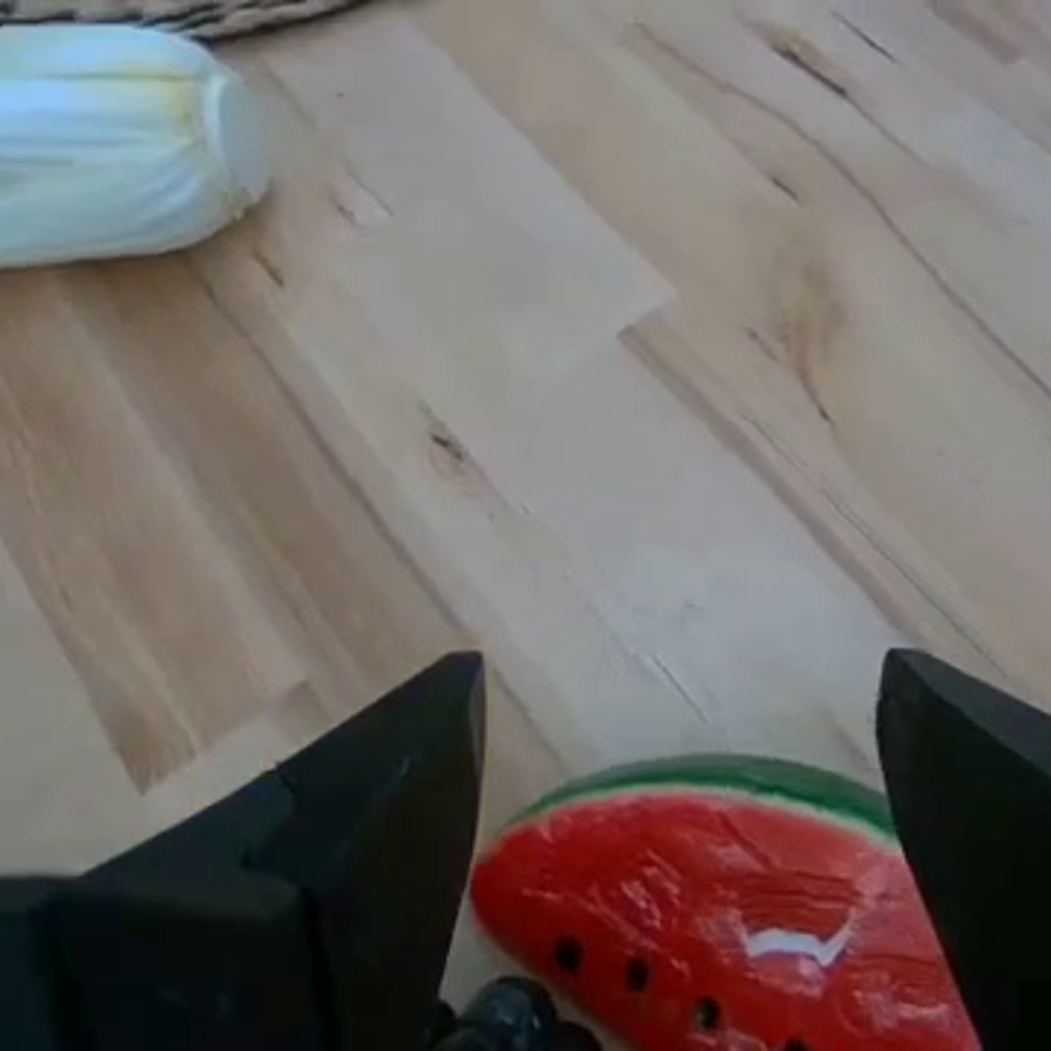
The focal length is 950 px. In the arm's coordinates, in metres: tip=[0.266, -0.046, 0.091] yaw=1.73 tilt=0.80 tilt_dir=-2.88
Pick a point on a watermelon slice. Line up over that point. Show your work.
Watermelon slice: at (734, 906)
Going straight down, the gripper lands at: (703, 788)
Gap right in the image ≈ 0.004 m
Gap up in the image ≈ -0.019 m
Image right, in the arm's axes = (cos(yaw), sin(yaw)) = (cos(1.73), sin(1.73)) = (-0.159, 0.987)
Image up, in the arm's axes = (-sin(yaw), cos(yaw)) = (-0.987, -0.159)
Move = gap right × image right + gap up × image up = 0.004 × (-0.159, 0.987) + (-0.019) × (-0.987, -0.159) = (0.018, 0.007) m
New position = tip + move = (0.266, -0.046) + (0.018, 0.007) = (0.284, -0.039) m
Distance to move = √(0.018² + 0.007²) = 0.019 m
Lined up before the move (within 0.02 m)? 0.019 < 0.02, so yes
